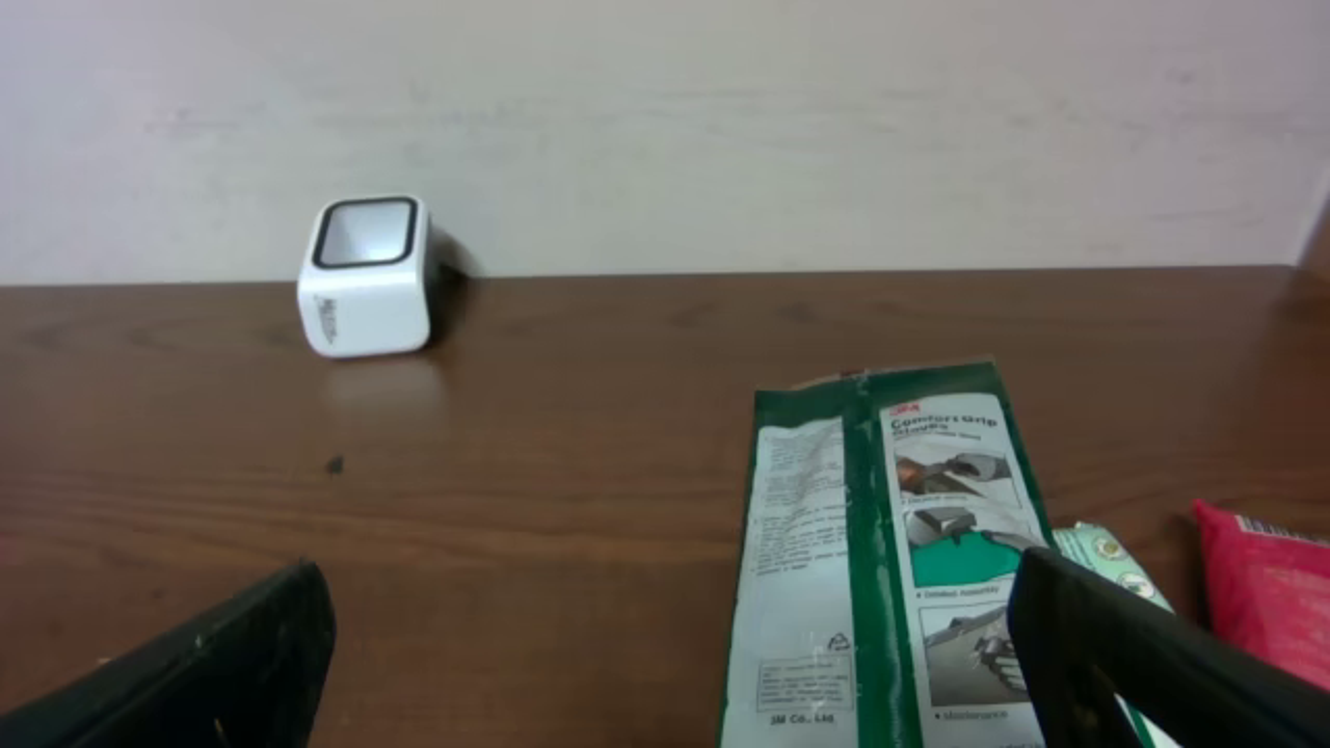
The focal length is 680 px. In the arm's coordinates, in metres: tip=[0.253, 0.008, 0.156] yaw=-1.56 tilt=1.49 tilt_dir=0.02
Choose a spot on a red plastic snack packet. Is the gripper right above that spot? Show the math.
Red plastic snack packet: pixel (1268, 564)
Where the gripper would land: below the picture
Offset right in the picture ~ 0.235 m
Offset up in the picture ~ 0.130 m
Picture right, in the arm's axes = (cos(yaw), sin(yaw)) = (cos(-1.56), sin(-1.56)) = (0.011, -1.000)
Picture up, in the arm's axes = (-sin(yaw), cos(yaw)) = (1.000, 0.011)
Move = offset right * picture right + offset up * picture up = 0.235 * (0.011, -1.000) + 0.130 * (1.000, 0.011) = (0.133, -0.234) m
Target = tip + move = (0.253, 0.008) + (0.133, -0.234) = (0.386, -0.226) m
Length of the move = sqrt(0.133**2 + (-0.234)**2) = 0.269 m
Lined up (within 0.02 m)? 0.269 >= 0.02, so no
